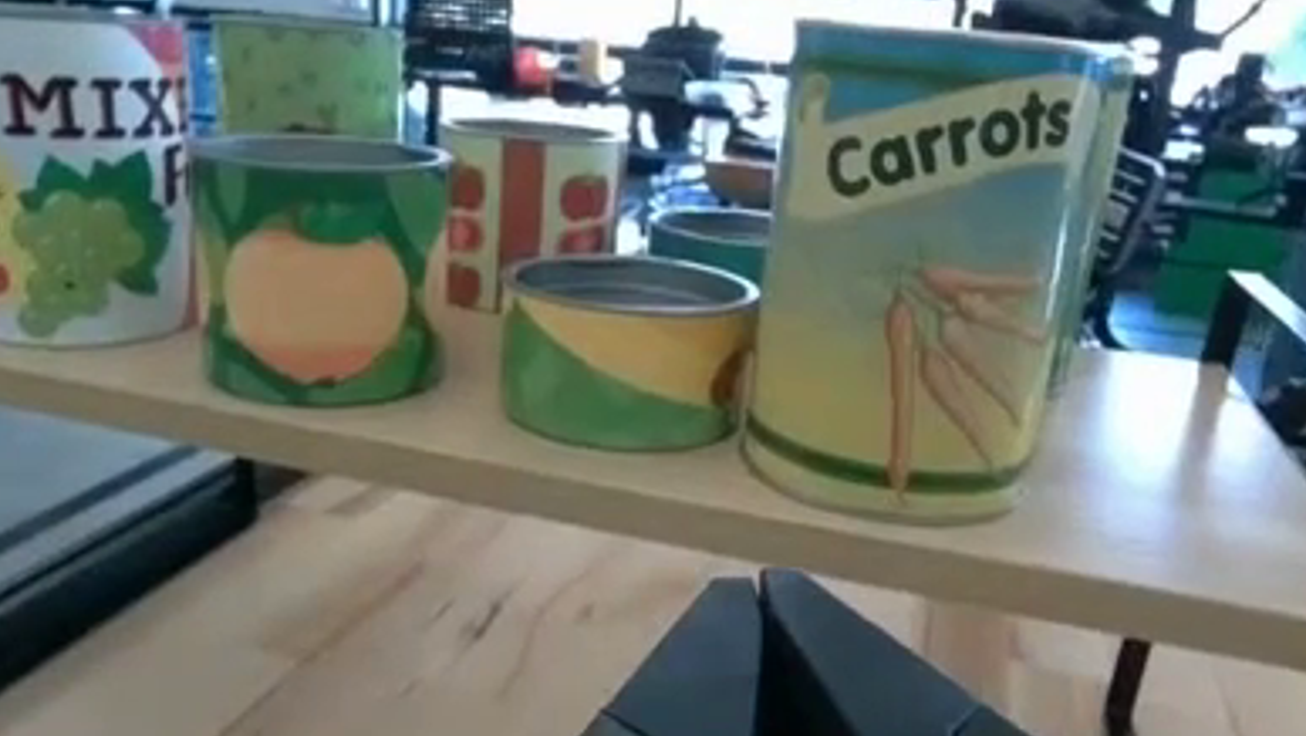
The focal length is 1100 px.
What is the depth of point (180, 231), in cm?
29.5
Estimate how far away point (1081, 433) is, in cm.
28.8
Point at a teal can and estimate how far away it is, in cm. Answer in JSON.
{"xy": [696, 234], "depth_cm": 33.1}
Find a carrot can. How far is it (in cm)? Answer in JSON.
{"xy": [936, 197], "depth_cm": 20.3}
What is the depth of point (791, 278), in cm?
22.2
